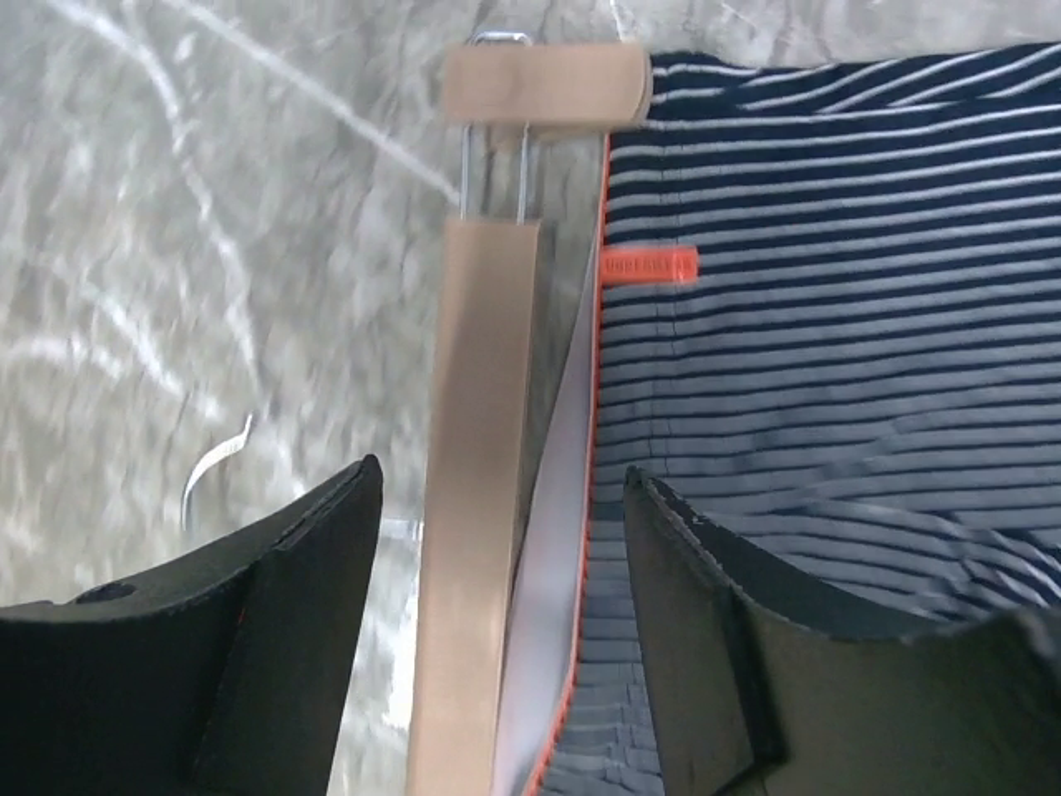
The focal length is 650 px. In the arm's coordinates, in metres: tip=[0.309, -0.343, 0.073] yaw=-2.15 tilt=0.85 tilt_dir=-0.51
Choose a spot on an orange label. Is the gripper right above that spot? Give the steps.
Orange label: pixel (624, 264)
Going straight down, the gripper lands at: (522, 456)
Error right in the image ≈ 0.030 m
Error up in the image ≈ 0.059 m
Image right, in the arm's axes = (cos(yaw), sin(yaw)) = (cos(-2.15), sin(-2.15)) = (-0.547, -0.837)
Image up, in the arm's axes = (-sin(yaw), cos(yaw)) = (0.837, -0.547)
Move = error right · image right + error up · image up = 0.030 · (-0.547, -0.837) + 0.059 · (0.837, -0.547) = (0.033, -0.057) m
Goal = tip + move = (0.309, -0.343) + (0.033, -0.057) = (0.342, -0.400) m
Distance to move = √(0.033² + (-0.057)²) = 0.066 m
Lined up (within 0.02 m)? 0.066 ≥ 0.02, so no
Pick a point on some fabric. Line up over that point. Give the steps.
Fabric: pixel (846, 393)
Going straight down, the gripper lands at: (522, 456)
Error right in the image ≈ 0.098 m
Error up in the image ≈ 0.020 m
Image right, in the arm's axes = (cos(yaw), sin(yaw)) = (cos(-2.15), sin(-2.15)) = (-0.547, -0.837)
Image up, in the arm's axes = (-sin(yaw), cos(yaw)) = (0.837, -0.547)
Move = error right · image right + error up · image up = 0.098 · (-0.547, -0.837) + 0.020 · (0.837, -0.547) = (-0.037, -0.093) m
Goal = tip + move = (0.309, -0.343) + (-0.037, -0.093) = (0.272, -0.436) m
Distance to move = √((-0.037)² + (-0.093)²) = 0.100 m
Lined up before moving (within 0.02 m)? 0.100 ≥ 0.02, so no
